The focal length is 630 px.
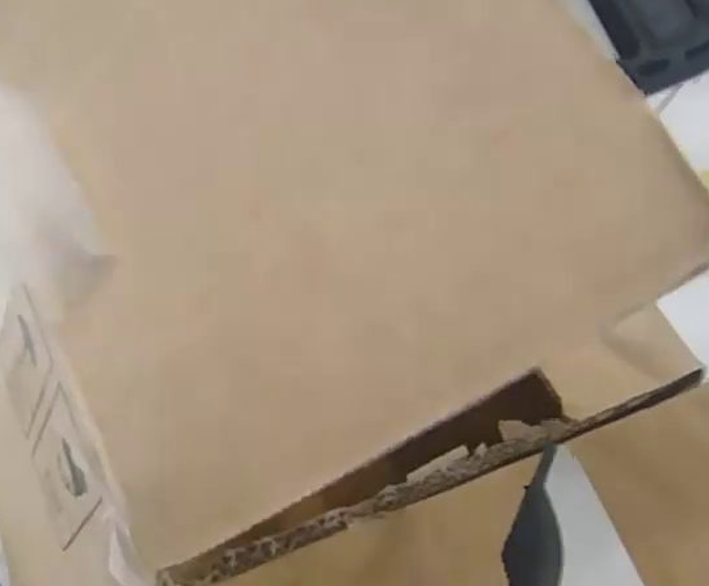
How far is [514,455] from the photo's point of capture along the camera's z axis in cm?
22.5

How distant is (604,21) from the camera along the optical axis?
0.14m

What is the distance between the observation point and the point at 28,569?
20.0cm

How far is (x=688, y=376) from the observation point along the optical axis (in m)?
0.33

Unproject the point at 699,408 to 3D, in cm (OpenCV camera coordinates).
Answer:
(15.9, 5.5, 31.5)

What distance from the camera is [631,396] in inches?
11.51

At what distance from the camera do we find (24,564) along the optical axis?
20.5 cm

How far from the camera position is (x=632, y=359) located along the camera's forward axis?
12.24 inches

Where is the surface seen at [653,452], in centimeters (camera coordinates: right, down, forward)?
(12.1, 6.6, 27.0)

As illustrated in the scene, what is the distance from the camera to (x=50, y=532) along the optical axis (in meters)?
0.17

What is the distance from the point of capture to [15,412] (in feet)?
0.60
